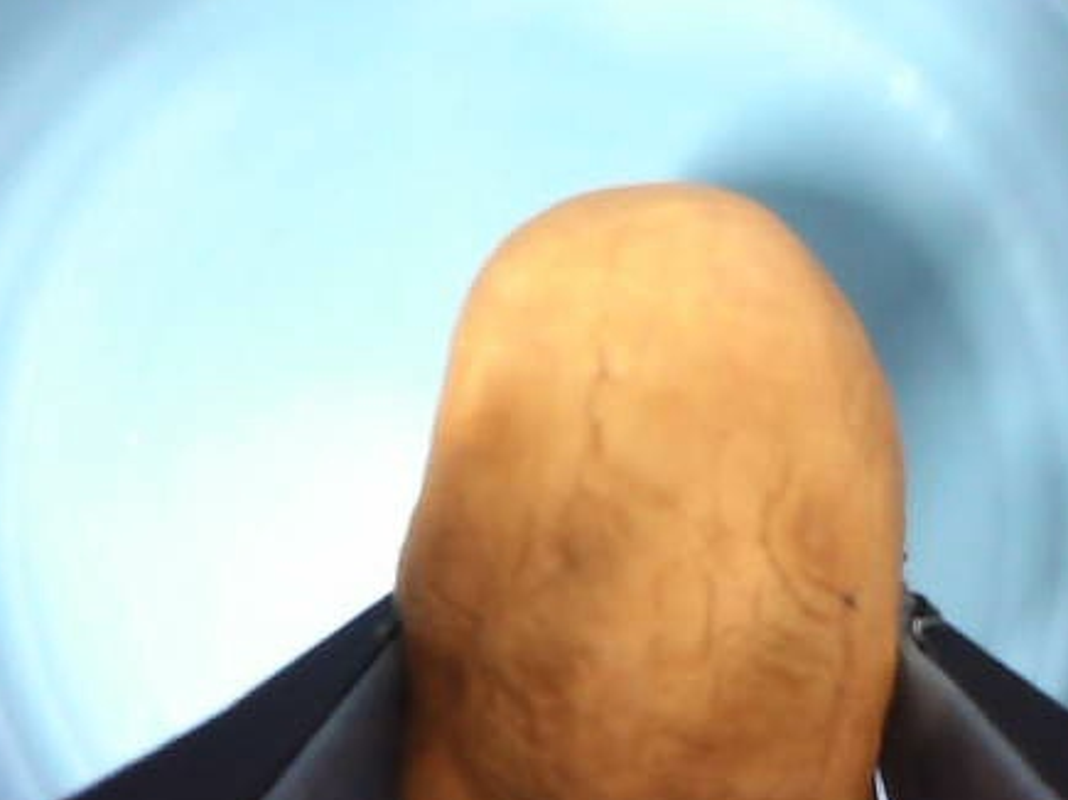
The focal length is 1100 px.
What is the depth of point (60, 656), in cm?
16.9
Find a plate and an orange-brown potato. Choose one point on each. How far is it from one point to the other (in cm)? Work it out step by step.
Plate: at (205, 111), depth ≈ 16.2 cm
Orange-brown potato: at (654, 558), depth ≈ 9.3 cm
Difference across the image ≈ 8.6 cm
Depth difference = 16.2 - 9.3 = 6.9 cm
Total distance = √(difference across the image² + depth difference²) = √(8.6² + 6.9²) = 11.0 cm
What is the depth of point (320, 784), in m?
0.095
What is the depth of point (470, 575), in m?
0.099
